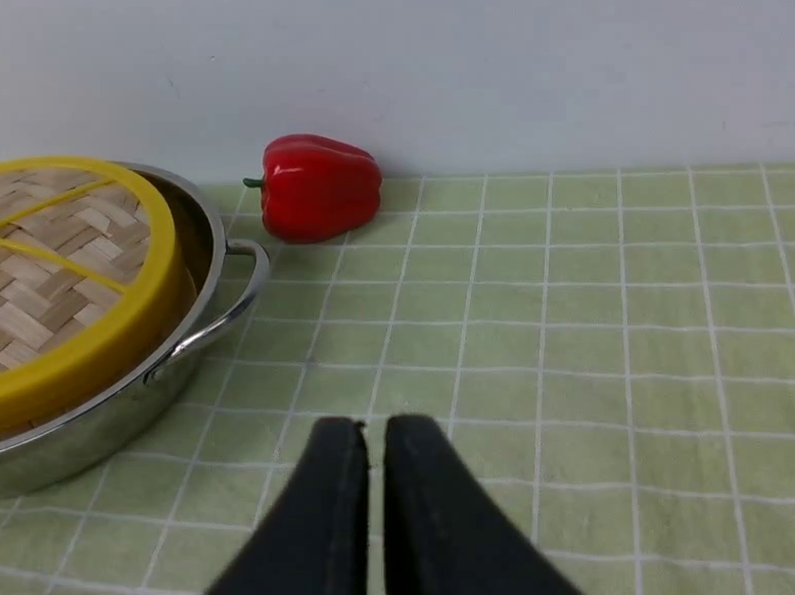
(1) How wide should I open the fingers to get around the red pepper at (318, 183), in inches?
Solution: About 3.5 in.
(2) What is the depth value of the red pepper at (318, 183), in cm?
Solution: About 65.0 cm.
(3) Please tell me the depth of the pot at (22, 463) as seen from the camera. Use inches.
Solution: About 19.3 in.
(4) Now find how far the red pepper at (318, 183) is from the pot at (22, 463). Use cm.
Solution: About 27.2 cm.
